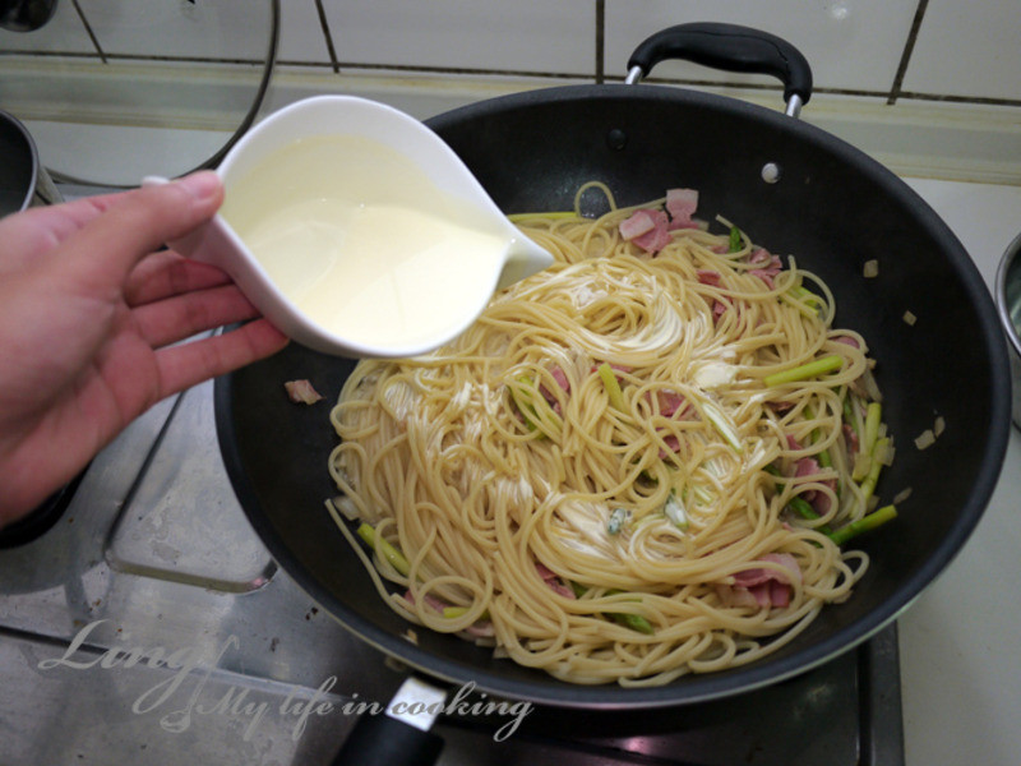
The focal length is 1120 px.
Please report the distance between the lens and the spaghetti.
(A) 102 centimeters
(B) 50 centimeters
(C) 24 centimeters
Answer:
B
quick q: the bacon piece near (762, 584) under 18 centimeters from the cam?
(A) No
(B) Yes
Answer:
A
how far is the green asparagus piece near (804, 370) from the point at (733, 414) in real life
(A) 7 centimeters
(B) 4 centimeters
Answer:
B
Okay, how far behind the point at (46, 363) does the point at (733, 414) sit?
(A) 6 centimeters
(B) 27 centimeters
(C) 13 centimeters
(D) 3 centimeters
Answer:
C
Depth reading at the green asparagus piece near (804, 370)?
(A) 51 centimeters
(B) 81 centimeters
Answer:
A
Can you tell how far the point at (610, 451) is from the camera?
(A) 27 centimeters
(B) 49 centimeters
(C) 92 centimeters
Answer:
B
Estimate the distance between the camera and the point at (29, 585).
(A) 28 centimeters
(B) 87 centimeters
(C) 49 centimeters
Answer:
C
